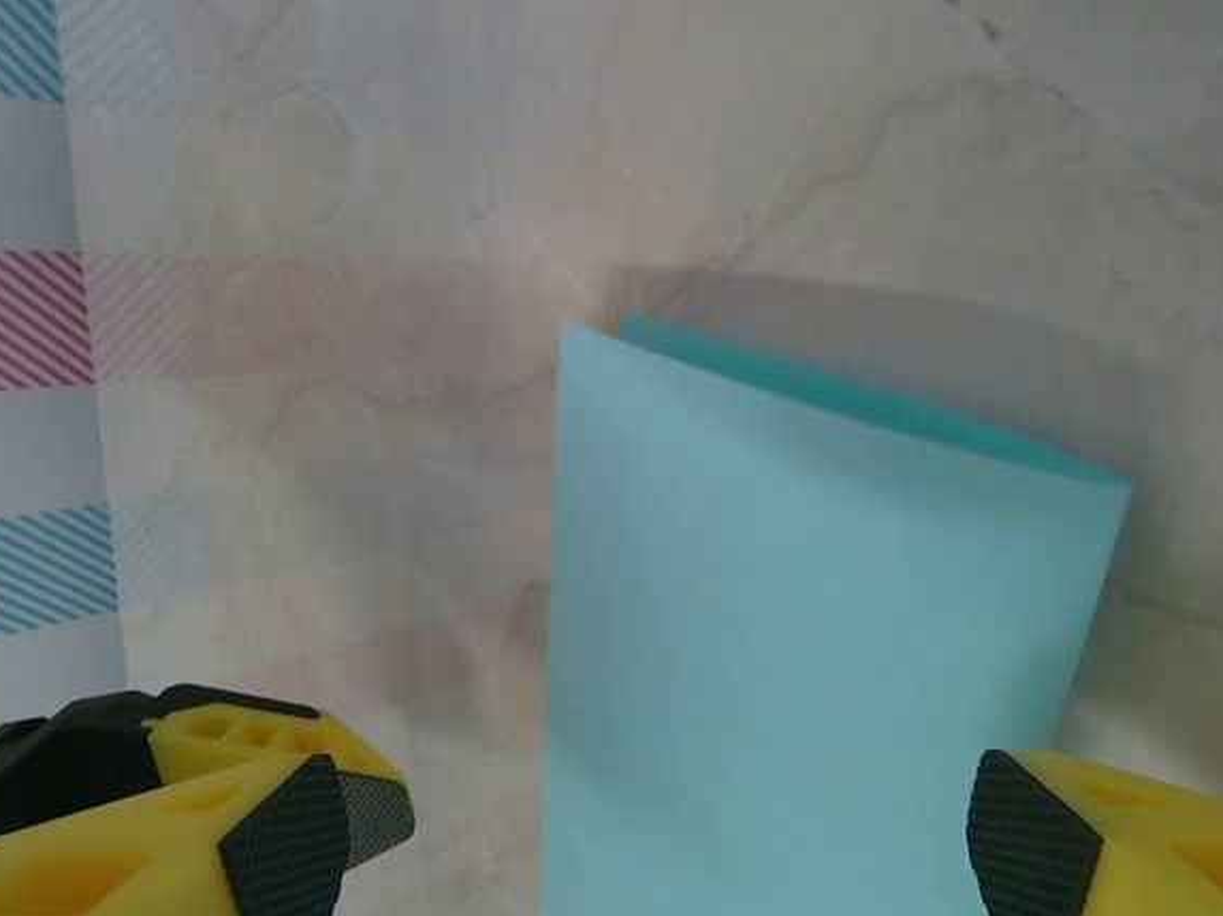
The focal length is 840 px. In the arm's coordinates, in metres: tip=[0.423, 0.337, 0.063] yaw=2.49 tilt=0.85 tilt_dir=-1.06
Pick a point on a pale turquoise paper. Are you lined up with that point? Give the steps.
Pale turquoise paper: at (827, 581)
Spot straight below the gripper: (869, 686)
Offset right in the image: about -0.008 m
Offset up in the image: about 0.014 m
Image right, in the arm's axes = (cos(yaw), sin(yaw)) = (cos(2.49), sin(2.49)) = (-0.795, 0.606)
Image up, in the arm's axes = (-sin(yaw), cos(yaw)) = (-0.606, -0.795)
Move = offset right * image right + offset up * image up = -0.008 * (-0.795, 0.606) + 0.014 * (-0.606, -0.795) = (-0.002, -0.016) m
New position = tip + move = (0.423, 0.337) + (-0.002, -0.016) = (0.421, 0.321) m
Distance to move = sqrt((-0.002)^2 + (-0.016)^2) = 0.016 m
Lined up (within 0.02 m)? 0.016 < 0.02, so yes
